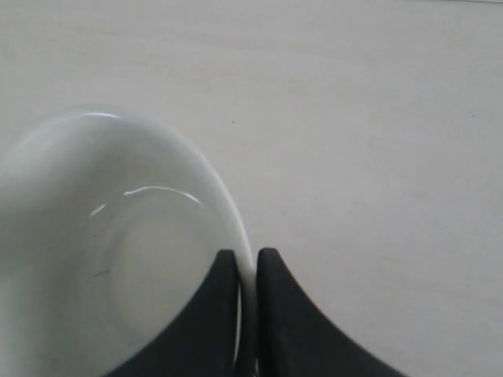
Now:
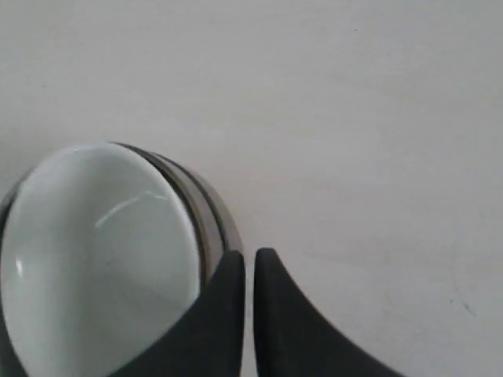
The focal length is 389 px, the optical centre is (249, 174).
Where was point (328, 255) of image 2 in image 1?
out of view
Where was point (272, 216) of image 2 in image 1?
hidden
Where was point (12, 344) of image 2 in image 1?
out of view
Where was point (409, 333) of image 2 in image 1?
out of view
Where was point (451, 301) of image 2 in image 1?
out of view
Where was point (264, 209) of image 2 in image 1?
hidden
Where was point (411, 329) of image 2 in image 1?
out of view
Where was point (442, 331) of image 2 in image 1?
out of view
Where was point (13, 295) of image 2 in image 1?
out of view
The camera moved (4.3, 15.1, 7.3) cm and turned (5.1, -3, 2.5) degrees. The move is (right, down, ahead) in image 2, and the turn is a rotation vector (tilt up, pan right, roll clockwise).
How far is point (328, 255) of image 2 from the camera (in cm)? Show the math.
Match in image 1: out of view, so can't triangulate
Depth by eye ≈ 22.3 cm
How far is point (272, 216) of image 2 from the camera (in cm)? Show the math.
Match in image 1: hidden, so can't triangulate
Depth by eye ≈ 24.0 cm
